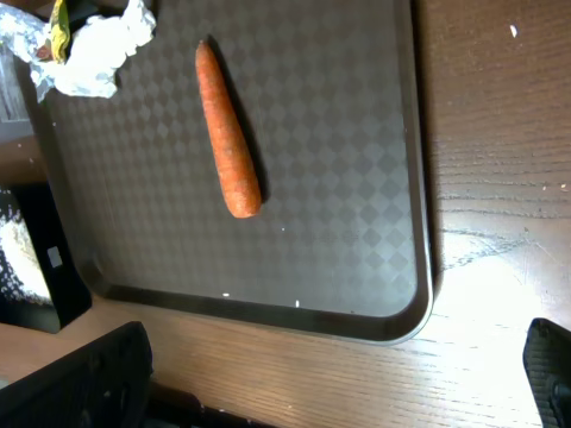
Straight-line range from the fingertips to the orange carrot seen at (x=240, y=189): 22 cm.
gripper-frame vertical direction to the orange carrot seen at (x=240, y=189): Down.
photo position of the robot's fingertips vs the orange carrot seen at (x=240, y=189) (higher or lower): Lower.
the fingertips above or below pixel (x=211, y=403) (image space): Above.
